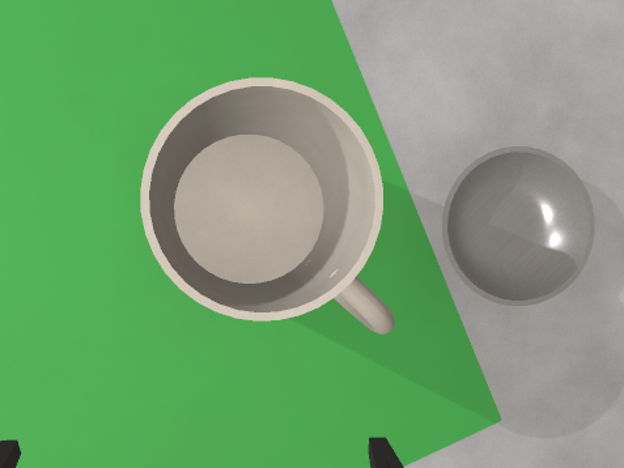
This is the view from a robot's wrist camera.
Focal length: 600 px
the spot at (502, 375) observed depth: 34.4 cm
the mug at (266, 203) range from camera: 31.8 cm
true distance the spot at (67, 220) to the bowl at (518, 226): 24.4 cm
the spot at (618, 305) camera range: 35.4 cm
depth of the bowl at (518, 226): 34.0 cm
the spot at (225, 366) distance from viewpoint: 32.0 cm
estimated depth of the spot at (412, 29): 33.4 cm
